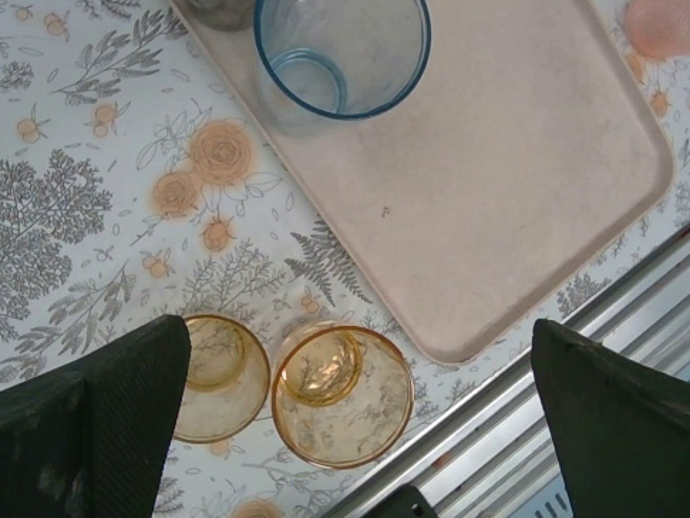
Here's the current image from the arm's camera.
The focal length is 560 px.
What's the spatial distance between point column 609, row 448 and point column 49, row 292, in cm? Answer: 35.7 centimetres
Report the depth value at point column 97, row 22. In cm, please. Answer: 36.1 centimetres
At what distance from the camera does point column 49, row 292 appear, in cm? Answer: 36.4 centimetres
